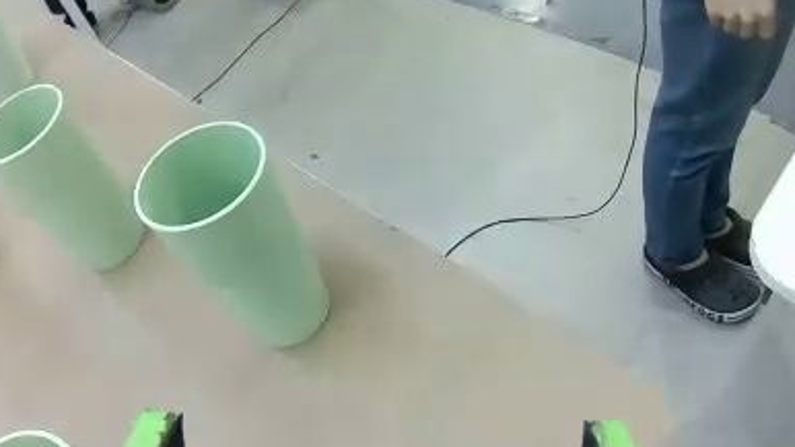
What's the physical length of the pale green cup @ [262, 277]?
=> 167 millimetres
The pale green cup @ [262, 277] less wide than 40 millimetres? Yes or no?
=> No
